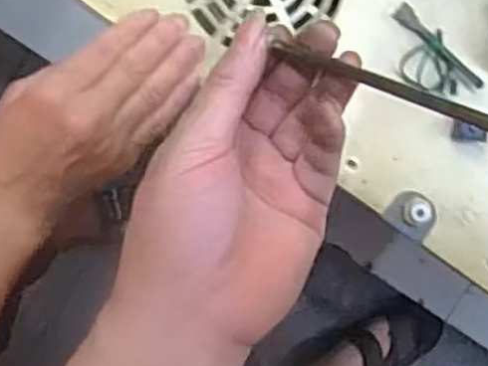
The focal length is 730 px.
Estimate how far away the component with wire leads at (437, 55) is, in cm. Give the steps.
Edges: (399, 4), (475, 91)
Real size: about 7.0 cm
Size in the image = sqrt((475 - 399)^2 + (91 - 4)^2) = 116 px
Depth = focal length * real size / size in the image = 730 * 7.0 / 116 = 44.1 cm
